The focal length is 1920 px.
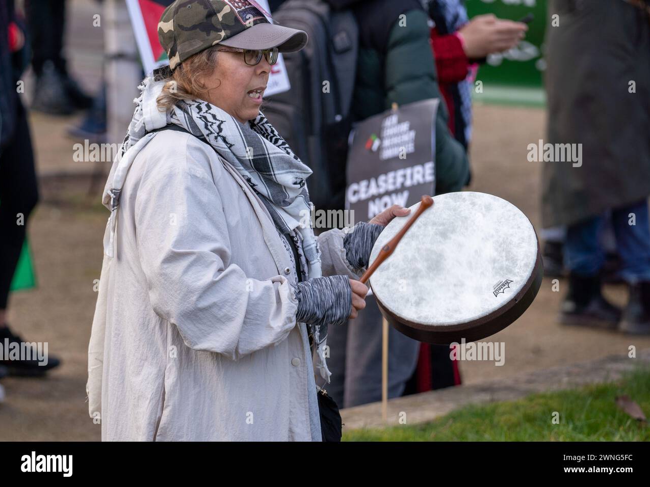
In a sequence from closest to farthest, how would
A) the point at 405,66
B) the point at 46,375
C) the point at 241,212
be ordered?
the point at 241,212 < the point at 405,66 < the point at 46,375

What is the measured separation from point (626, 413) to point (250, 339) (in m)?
3.35

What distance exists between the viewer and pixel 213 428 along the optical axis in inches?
189

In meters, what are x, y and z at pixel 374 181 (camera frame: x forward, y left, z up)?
(7.96, -0.21, 0.26)

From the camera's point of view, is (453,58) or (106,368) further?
(453,58)

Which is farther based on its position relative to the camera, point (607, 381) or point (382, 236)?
point (607, 381)

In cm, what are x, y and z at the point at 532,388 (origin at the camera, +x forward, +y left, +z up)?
(855, -92, -65)

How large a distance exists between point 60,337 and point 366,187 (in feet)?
13.3

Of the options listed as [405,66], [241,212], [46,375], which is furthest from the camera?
[46,375]

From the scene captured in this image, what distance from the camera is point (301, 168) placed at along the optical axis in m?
5.15

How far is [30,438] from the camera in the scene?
8.33 meters

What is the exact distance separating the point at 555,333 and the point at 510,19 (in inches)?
273

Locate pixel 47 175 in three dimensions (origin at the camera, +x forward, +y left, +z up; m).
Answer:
(17.77, 2.57, 0.63)

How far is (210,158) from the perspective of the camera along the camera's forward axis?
4.77m

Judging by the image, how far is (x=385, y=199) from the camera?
26.0ft

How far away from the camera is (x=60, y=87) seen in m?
22.4

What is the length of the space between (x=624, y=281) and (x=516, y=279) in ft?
26.4

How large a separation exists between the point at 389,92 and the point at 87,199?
975cm

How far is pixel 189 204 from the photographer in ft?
15.0

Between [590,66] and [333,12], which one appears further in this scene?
[590,66]

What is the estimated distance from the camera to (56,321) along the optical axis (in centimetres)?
1208

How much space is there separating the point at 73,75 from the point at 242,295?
2049 centimetres

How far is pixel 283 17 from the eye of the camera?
7.90 m
